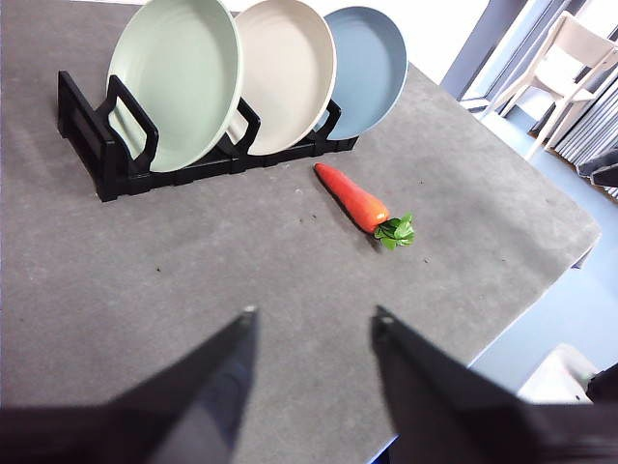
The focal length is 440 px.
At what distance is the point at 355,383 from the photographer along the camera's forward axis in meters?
0.427

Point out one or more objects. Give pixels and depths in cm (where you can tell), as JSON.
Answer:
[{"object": "white chair", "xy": [569, 58]}, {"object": "rack", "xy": [101, 146], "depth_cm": 41.3}]

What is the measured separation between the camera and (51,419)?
0.182ft

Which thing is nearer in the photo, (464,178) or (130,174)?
(130,174)

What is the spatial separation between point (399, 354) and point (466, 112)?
3.296 ft

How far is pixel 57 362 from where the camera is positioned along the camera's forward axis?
1.115ft

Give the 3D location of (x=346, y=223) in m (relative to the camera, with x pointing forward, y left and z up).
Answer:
(0.581, -0.040, 0.012)

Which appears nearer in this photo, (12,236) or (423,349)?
(423,349)

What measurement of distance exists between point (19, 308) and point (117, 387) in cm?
10.3

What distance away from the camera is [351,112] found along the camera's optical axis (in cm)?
66.7

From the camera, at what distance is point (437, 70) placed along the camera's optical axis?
1716mm

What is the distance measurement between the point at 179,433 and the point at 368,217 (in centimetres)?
50.3

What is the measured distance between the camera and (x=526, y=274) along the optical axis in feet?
2.189

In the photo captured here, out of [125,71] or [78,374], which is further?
[125,71]

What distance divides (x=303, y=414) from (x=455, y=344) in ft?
0.709

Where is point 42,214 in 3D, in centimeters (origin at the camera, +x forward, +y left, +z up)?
(42.0, 26.1, 1.8)

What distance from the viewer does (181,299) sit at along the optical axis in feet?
1.361

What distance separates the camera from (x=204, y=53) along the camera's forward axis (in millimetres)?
487
